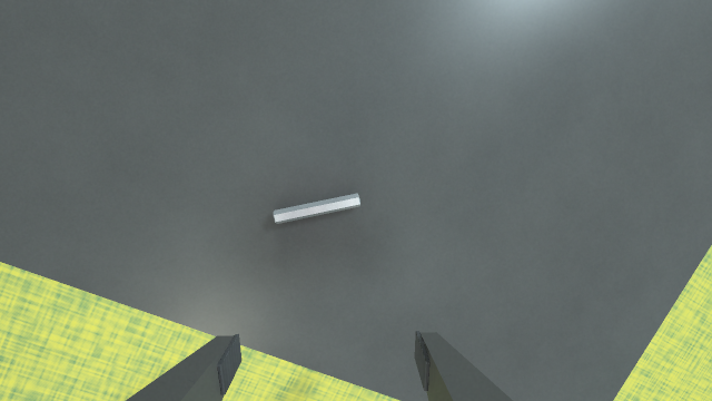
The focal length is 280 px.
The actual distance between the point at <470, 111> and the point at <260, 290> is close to 146 mm.
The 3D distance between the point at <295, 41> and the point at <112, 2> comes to 77 mm.
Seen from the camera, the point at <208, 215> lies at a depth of 138 mm.
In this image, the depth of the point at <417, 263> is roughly 156 mm.
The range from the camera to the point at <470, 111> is 147 mm.
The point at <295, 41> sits 130 mm from the camera.
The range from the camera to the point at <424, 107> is 143 mm.
